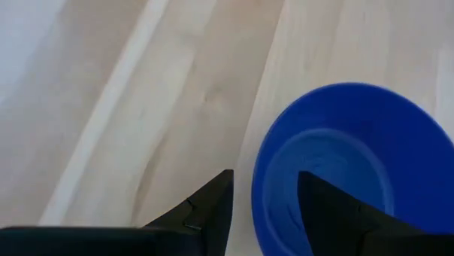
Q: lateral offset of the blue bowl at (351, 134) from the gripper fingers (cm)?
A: 6.2 centimeters right.
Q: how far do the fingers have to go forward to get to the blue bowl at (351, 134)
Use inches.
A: 2.2 inches.
